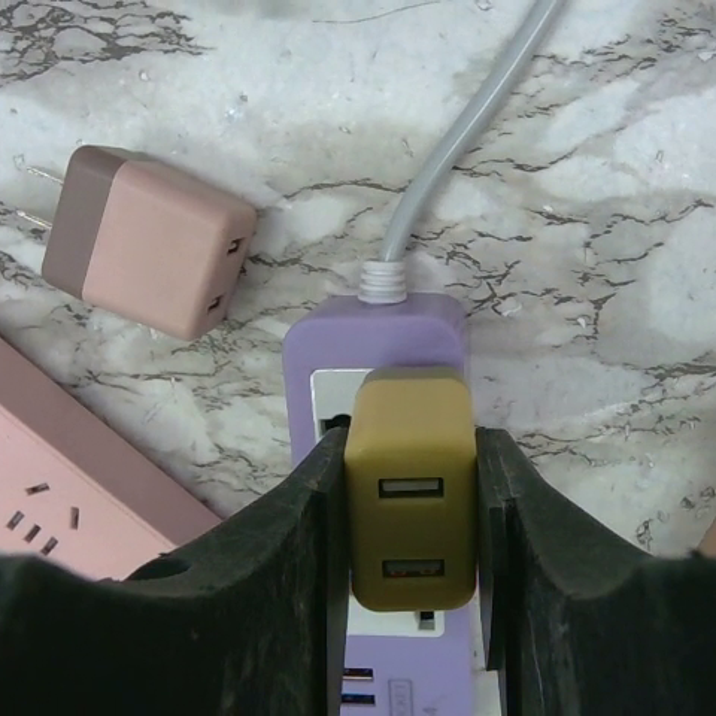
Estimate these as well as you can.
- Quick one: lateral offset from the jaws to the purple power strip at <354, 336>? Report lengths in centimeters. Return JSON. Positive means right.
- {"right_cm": -1.7}
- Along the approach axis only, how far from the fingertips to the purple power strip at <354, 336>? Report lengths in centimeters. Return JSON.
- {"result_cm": 3.1}
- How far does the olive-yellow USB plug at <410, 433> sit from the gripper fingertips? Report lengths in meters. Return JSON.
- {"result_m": 0.024}
